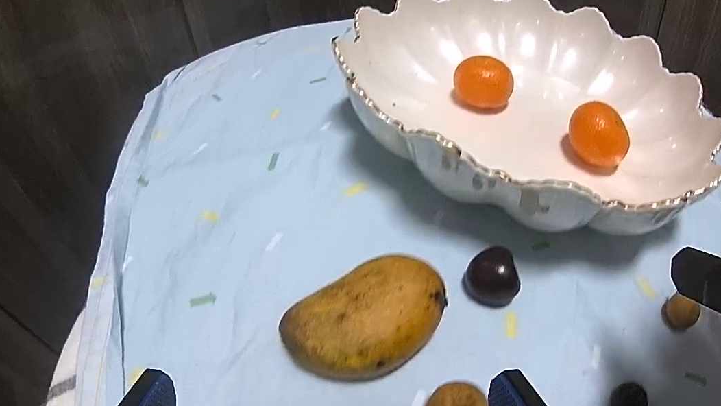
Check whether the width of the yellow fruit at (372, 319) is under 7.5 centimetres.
yes
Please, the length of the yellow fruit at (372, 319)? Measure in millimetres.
Approximately 72 millimetres.
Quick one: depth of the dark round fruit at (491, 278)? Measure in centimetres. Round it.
Maybe 19 centimetres.
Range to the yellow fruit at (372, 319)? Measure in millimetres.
About 171 millimetres.
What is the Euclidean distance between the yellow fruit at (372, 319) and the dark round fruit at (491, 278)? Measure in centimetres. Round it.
Estimated: 7 centimetres.
